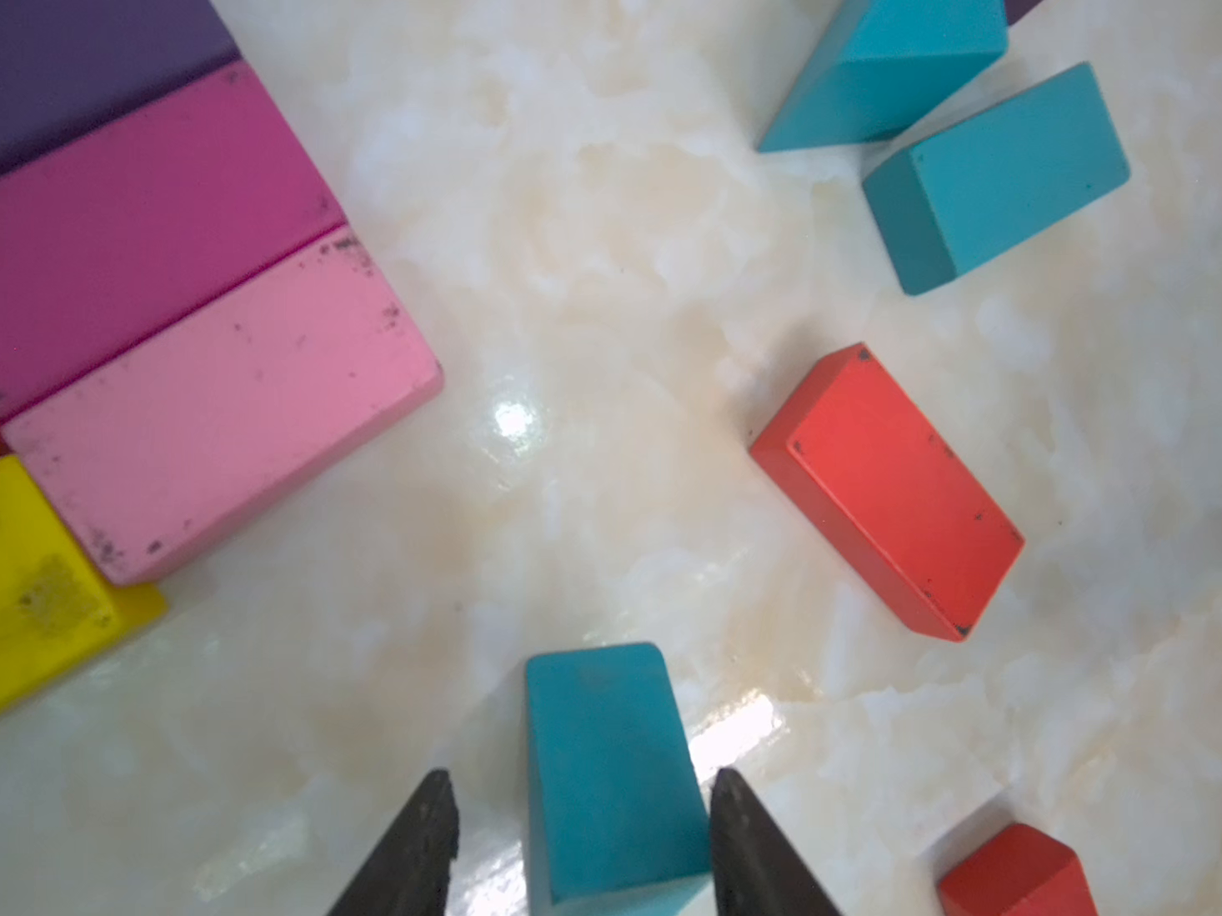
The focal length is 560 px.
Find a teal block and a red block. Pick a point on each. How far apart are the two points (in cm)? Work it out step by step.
Teal block: at (974, 189), depth ~ 12.6 cm
Red block: at (853, 449), depth ~ 11.8 cm
Gap across the image ~ 6.3 cm
Depth gap = 12.6 - 11.8 = 0.8 cm
Distance = sqrt(gap across the image**2 + depth gap**2) = sqrt(6.3**2 + 0.8**2) = 6.4 cm
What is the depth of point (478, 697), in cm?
11.3
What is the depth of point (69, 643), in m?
0.085
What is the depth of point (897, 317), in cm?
13.8
